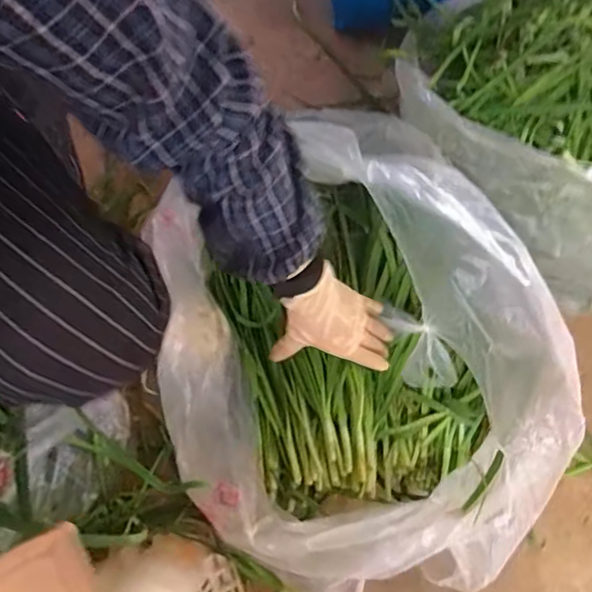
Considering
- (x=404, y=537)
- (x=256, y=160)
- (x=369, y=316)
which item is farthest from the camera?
(x=369, y=316)

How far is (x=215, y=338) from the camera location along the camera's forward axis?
0.675 metres

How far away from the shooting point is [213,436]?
0.609 metres

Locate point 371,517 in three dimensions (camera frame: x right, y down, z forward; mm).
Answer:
(84, 244, 570)

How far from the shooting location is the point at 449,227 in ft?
1.696

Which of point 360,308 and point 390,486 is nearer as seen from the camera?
point 360,308

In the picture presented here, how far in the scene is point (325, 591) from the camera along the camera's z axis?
1.953 ft

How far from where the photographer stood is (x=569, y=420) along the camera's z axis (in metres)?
0.486

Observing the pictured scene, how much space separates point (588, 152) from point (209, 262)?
50.7cm

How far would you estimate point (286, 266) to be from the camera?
1.490 feet

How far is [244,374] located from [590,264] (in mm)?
465

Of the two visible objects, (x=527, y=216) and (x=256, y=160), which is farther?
(x=527, y=216)

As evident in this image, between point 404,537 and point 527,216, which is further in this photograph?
point 527,216

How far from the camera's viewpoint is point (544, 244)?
646 millimetres

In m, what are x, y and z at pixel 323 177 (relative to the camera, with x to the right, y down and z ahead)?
(0.034, -0.144, 0.621)

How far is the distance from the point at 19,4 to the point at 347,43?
0.745m

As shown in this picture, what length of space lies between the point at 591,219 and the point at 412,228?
264 mm

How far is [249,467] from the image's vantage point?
0.607m

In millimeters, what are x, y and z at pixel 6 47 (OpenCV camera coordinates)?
(-129, -112, 236)

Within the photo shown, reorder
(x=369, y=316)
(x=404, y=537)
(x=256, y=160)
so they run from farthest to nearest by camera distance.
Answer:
1. (x=369, y=316)
2. (x=404, y=537)
3. (x=256, y=160)

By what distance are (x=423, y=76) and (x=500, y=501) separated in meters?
0.512

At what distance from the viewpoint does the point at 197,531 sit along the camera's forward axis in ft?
2.183

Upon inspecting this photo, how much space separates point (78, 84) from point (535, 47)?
571mm
